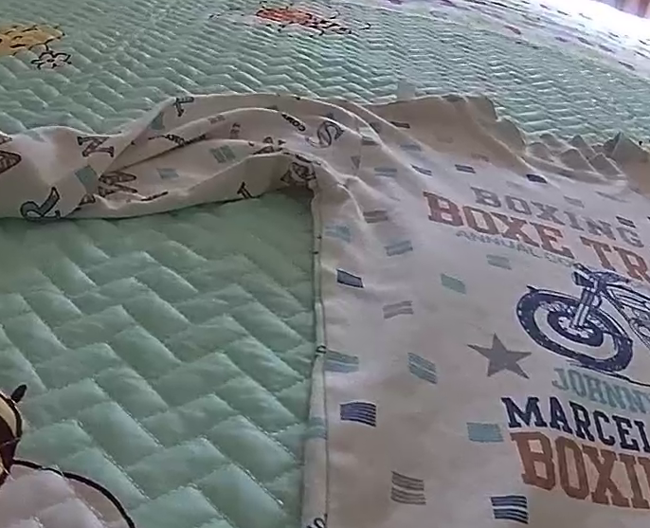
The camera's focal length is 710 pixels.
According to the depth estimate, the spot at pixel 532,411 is 254 mm from the camera.
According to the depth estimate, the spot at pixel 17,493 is 189 mm from the camera.
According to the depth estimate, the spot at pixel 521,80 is 714 mm from the camera.
